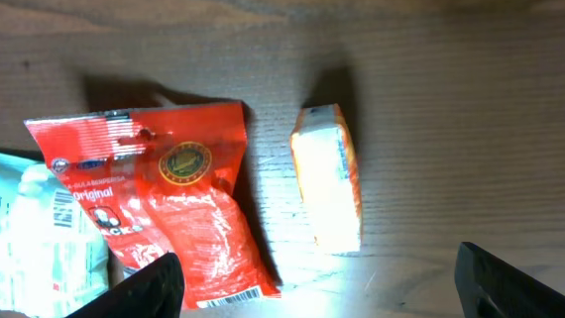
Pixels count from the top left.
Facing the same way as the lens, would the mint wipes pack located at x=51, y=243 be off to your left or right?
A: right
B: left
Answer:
B: left
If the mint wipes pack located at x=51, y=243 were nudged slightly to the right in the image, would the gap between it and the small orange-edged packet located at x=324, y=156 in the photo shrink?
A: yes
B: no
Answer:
A: yes
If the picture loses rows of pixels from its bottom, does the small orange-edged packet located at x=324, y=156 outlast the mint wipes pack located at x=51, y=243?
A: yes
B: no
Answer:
A: yes
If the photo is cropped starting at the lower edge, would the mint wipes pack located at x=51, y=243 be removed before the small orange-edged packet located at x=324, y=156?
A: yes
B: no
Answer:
A: yes
